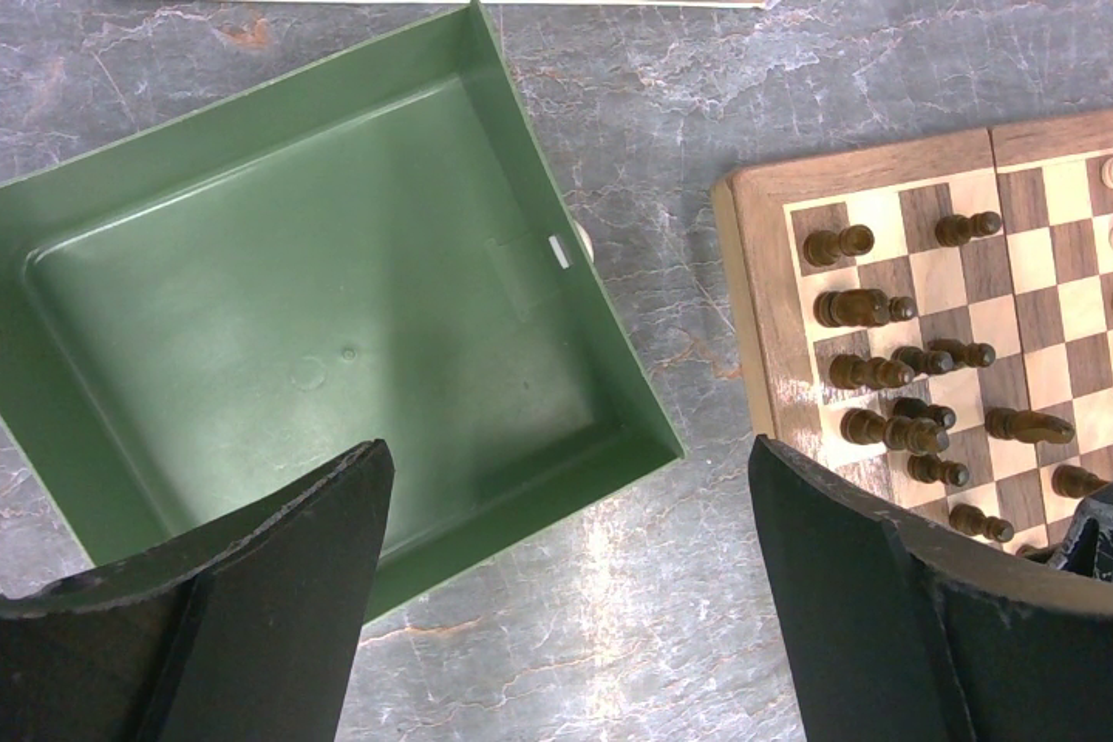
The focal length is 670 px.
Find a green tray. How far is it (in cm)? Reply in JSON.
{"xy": [299, 296], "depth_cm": 27.9}
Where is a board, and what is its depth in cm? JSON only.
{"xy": [761, 249], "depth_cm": 30.3}
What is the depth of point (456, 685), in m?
0.30
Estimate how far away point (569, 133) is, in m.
0.30
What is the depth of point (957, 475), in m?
0.32
